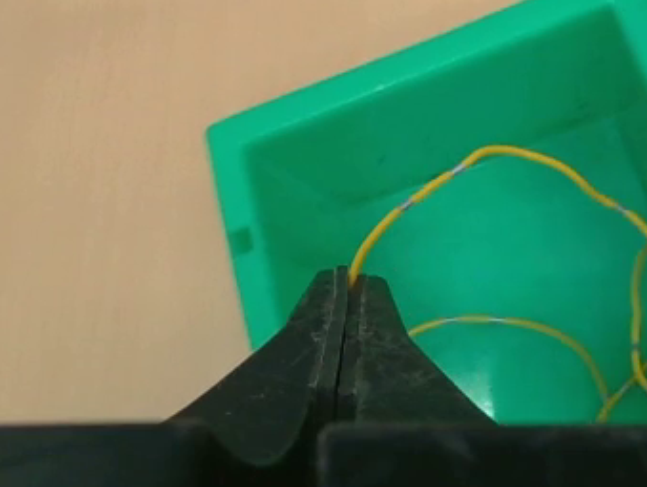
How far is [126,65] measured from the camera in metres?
0.320

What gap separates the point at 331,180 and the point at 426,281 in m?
0.049

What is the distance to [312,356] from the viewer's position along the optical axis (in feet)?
0.329

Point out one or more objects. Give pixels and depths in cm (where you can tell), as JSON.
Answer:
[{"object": "green bin", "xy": [417, 90], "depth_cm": 18.6}, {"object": "yellow wire", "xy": [531, 157]}]

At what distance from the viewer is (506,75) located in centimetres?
18.8

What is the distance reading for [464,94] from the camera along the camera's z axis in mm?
194

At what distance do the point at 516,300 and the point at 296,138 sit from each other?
0.092m

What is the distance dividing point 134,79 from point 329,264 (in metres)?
0.143

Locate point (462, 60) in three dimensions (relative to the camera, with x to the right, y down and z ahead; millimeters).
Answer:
(34, -45, 178)

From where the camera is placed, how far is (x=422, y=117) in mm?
201

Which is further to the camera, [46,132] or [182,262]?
[46,132]

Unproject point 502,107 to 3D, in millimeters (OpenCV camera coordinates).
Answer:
(51, -38, 207)

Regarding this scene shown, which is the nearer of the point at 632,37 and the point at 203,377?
the point at 632,37

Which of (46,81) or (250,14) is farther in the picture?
(46,81)

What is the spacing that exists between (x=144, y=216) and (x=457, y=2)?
14.6 centimetres

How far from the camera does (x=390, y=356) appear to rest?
0.325ft

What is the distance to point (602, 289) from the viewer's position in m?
0.227

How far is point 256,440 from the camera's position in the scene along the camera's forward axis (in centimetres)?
7.2
